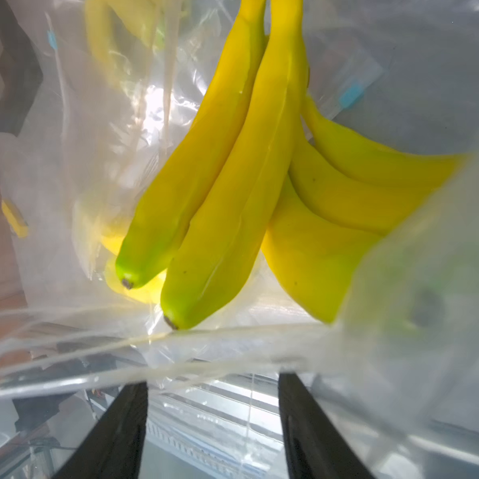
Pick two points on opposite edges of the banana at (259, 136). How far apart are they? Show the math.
Physical size ≈ 13.9 cm
Edge pixels: (186, 328), (301, 31)
Size in pixels = √((301 - 186)² + (328 - 31)²) = 318 px
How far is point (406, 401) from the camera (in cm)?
20.6
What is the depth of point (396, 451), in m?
0.217
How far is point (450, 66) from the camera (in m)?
0.160
